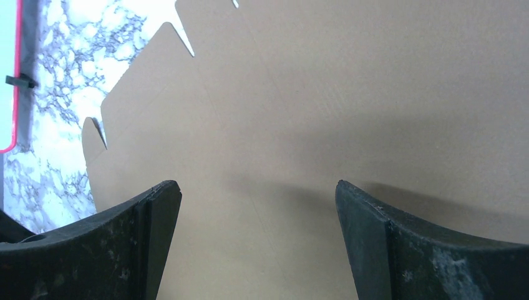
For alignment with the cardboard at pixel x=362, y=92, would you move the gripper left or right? right
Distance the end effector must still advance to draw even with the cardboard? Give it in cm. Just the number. 5.1
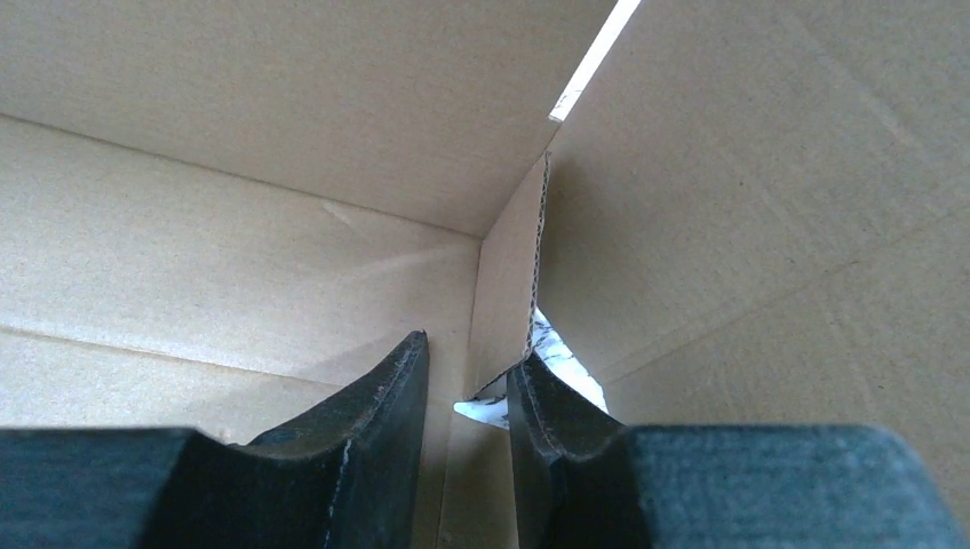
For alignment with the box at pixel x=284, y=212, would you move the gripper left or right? left
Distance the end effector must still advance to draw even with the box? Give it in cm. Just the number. 3.3
